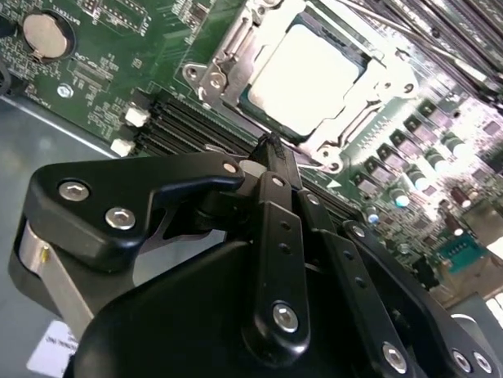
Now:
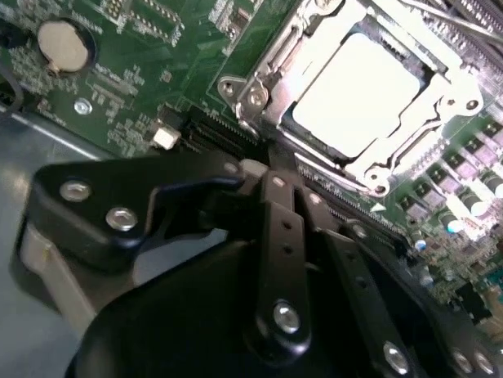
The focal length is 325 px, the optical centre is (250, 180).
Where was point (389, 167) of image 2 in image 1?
[339, 145]
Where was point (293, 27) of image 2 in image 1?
[244, 18]
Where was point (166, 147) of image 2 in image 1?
[137, 125]
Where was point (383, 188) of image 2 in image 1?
[337, 165]
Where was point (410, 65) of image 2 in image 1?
[349, 52]
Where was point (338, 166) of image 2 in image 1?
[293, 144]
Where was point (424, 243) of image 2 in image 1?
[376, 217]
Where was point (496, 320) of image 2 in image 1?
[445, 289]
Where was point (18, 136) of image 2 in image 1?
[6, 116]
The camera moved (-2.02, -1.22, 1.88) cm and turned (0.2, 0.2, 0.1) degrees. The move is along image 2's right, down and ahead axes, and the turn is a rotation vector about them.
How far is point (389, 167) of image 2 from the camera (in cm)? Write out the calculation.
Same point in image 1: (339, 145)
Lens distortion: small
With the camera's turn undone = (339, 145) rotated by (-0.2, -0.2, -0.1) degrees = (338, 146)
Parallax in x = 338 - 389 = -51 px
Pixels from centre = 338 - 250 = 88 px
Depth = (focal length * move right - pixels from centre * move ahead) / parallax = (325 * (-2.02) - 88 * 1.88) / (-51) = (-656.5 - 165.44) / (-51) = -821.94 / (-51) = 16.1 cm
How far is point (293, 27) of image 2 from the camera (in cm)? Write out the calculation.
Same point in image 1: (244, 18)
Lens distortion: small
With the camera's turn undone = (244, 18) rotated by (-0.2, -0.2, -0.1) degrees = (243, 19)
Parallax in x = 243 - 293 = -50 px
Pixels from centre = 243 - 250 = -7 px
Depth = (focal length * move right - pixels from centre * move ahead) / parallax = (325 * (-2.02) - (-7) * 1.88) / (-50) = (-656.5 - (-13.16)) / (-50) = -643.34 / (-50) = 12.9 cm
